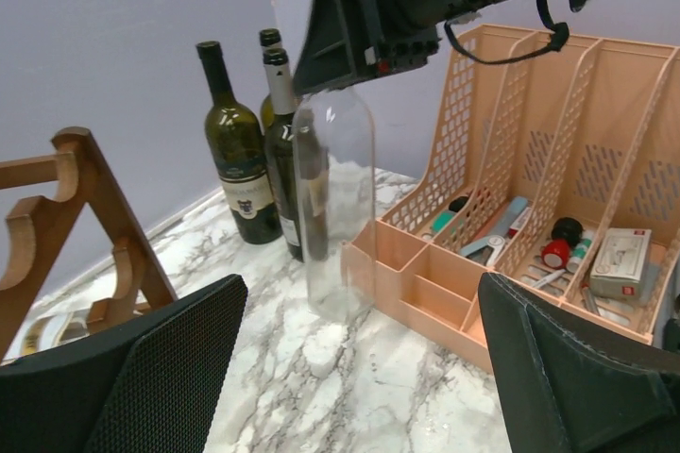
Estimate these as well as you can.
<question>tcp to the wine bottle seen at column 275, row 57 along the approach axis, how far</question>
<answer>13.9 inches.</answer>
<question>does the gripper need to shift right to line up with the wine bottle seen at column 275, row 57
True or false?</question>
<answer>False.</answer>
